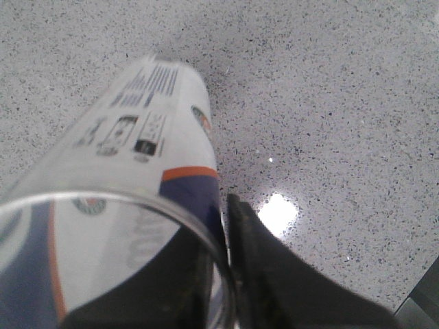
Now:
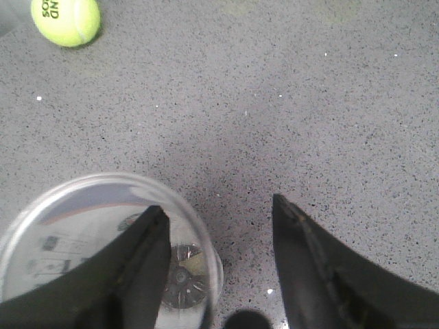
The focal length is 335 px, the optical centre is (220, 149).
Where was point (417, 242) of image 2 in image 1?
[353, 71]
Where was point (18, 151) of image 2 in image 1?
out of view
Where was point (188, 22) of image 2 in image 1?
out of view
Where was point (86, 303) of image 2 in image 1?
on the gripper
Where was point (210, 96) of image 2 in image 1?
out of view
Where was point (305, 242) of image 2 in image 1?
on the gripper
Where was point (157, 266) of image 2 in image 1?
on the gripper
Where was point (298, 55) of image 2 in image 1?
out of view
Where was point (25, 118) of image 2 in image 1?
out of view
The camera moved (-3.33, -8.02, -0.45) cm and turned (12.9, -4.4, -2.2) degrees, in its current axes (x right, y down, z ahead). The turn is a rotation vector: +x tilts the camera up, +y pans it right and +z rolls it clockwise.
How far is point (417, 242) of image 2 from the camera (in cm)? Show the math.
Same point in image 1: (353, 71)
Lens distortion: small
Without the rotation = (353, 71) rotated by (-12.9, 4.4, 2.2) degrees = (382, 152)
Parallax in y = 152 − 242 = -90 px
Pixels from centre = 152 − 149 = 3 px
Depth = (focal length × move down − pixels from centre × move ahead) / parallax = (335 × (-8.02) − 3 × (-0.45)) / (-90) = (-2686.7 − (-1.35)) / (-90) = -2685.35 / (-90) = 29.8 cm
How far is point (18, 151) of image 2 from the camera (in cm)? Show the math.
Same point in image 1: out of view, so can't triangulate
Estimated depth ≈ 35.9 cm
